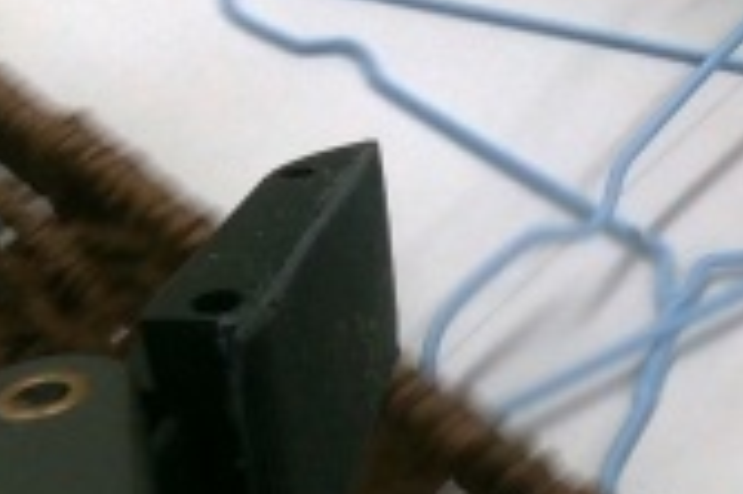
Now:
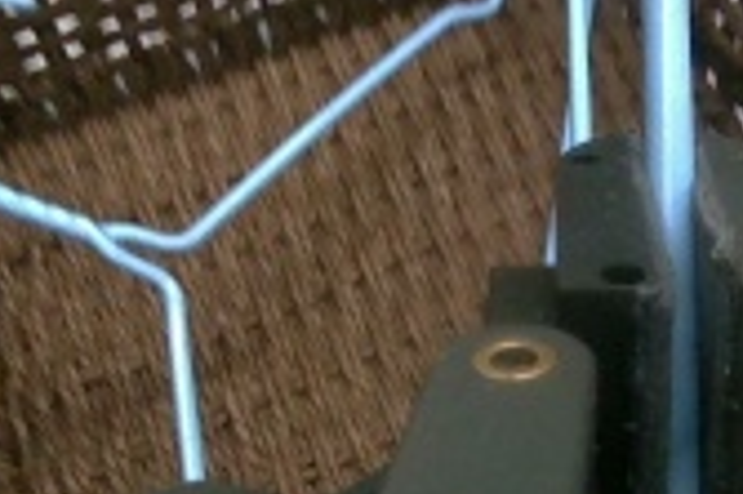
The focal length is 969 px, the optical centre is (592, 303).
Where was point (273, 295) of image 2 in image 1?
out of view
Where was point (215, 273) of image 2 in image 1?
out of view
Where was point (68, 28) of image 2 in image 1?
out of view
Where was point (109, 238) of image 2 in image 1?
out of view
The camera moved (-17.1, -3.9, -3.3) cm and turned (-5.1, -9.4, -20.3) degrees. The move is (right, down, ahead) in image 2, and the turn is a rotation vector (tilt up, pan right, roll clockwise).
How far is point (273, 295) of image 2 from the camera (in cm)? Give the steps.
Same point in image 1: out of view, so can't triangulate
Estimated depth ≈ 28.7 cm
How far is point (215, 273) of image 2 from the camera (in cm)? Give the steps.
Same point in image 1: out of view, so can't triangulate
Estimated depth ≈ 28.8 cm
